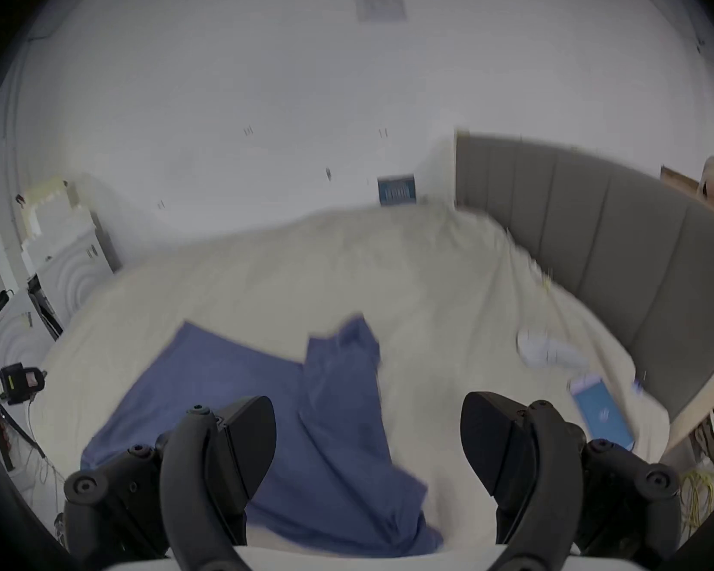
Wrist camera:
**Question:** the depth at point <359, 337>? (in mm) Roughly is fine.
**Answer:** approximately 428mm

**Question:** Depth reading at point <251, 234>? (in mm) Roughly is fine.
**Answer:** approximately 1040mm

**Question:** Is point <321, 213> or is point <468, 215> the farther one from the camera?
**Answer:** point <321, 213>

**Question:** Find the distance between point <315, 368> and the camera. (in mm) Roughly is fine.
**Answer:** approximately 394mm

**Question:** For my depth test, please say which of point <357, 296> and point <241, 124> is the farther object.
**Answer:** point <241, 124>

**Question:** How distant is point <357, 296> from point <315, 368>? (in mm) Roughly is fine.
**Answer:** approximately 198mm

